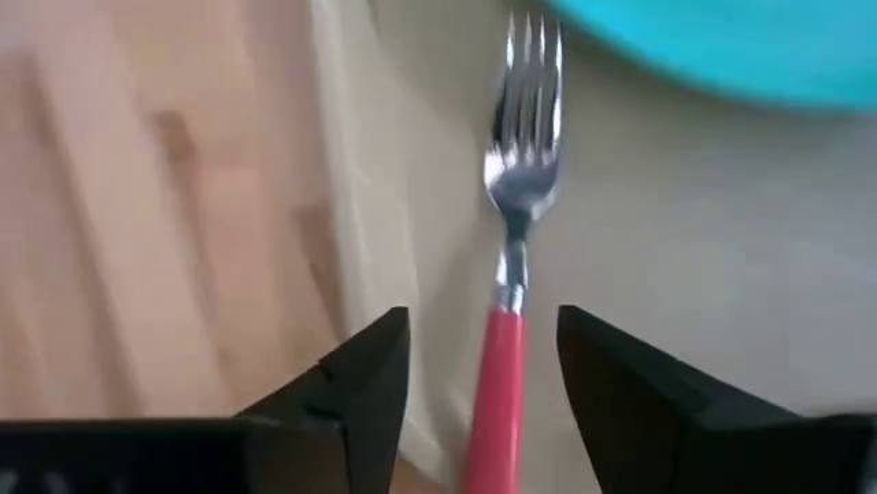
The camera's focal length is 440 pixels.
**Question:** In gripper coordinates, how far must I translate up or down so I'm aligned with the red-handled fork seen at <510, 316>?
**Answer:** Down by 2.3 cm

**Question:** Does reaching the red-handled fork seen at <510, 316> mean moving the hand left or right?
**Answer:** Right

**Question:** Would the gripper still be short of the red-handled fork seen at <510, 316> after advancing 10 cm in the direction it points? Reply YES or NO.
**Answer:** NO

